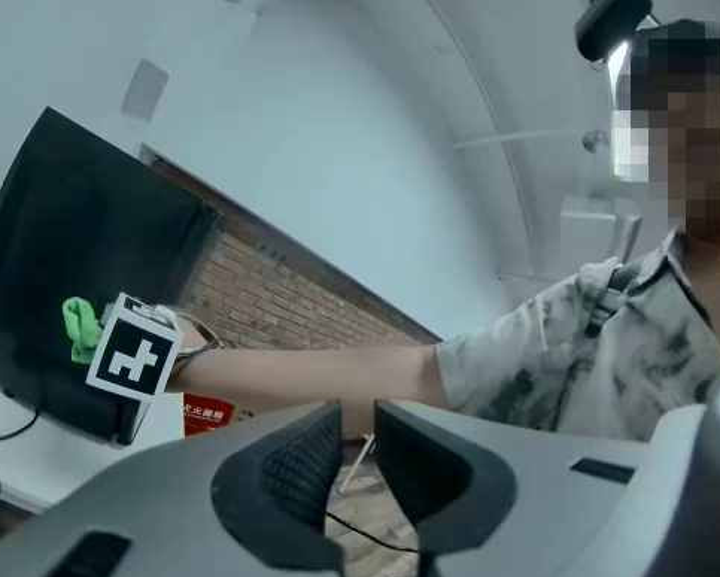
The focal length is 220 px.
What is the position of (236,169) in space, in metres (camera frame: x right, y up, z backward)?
(-0.583, 0.564, -0.908)

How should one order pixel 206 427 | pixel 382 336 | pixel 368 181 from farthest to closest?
pixel 382 336 > pixel 368 181 > pixel 206 427

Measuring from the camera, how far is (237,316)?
3.852 ft

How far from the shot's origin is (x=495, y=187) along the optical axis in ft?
7.542

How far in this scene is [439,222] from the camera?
2.035 meters

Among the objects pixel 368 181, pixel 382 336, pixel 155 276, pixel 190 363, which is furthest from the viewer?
pixel 382 336

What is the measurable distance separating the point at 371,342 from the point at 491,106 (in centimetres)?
237.7

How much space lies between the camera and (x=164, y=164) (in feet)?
2.593

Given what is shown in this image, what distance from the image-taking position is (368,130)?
4.392 feet

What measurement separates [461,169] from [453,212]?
523mm

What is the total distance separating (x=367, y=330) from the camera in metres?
1.844

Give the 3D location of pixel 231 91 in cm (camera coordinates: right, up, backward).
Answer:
(-61.6, 95.1, -78.5)

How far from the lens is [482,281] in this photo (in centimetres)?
300.1

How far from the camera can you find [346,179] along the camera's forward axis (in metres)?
1.307

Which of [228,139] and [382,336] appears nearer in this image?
[228,139]

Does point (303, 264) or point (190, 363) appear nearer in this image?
point (190, 363)

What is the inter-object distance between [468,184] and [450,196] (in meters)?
0.481

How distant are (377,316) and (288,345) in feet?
2.625

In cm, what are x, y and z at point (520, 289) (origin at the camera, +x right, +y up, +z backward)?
(278.1, -2.9, -341.2)

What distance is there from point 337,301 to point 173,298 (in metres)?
1.311

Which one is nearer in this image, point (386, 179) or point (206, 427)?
point (206, 427)

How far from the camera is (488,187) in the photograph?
235.9 centimetres

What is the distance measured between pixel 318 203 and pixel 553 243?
3235mm
